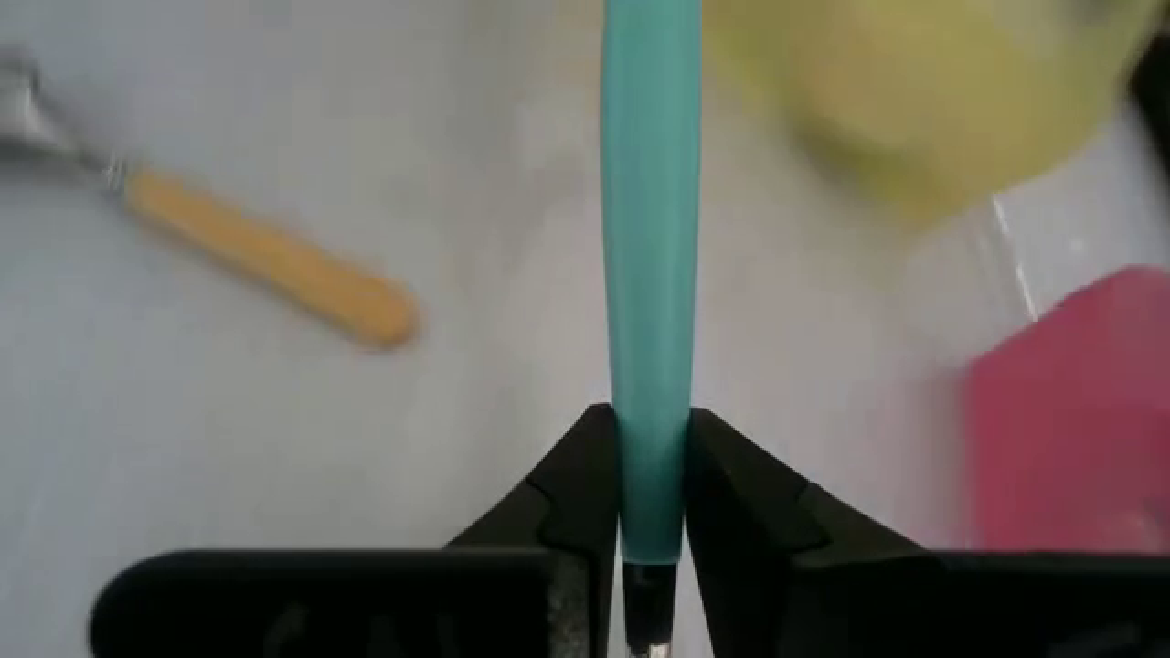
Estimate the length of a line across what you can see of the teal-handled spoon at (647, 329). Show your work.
True size ≈ 1.3 cm
Edge pixels: (609, 329), (691, 329)
Size in the image = 691 - 609 = 82 px
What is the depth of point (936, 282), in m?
0.26
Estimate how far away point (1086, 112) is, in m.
0.22
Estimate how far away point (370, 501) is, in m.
0.18
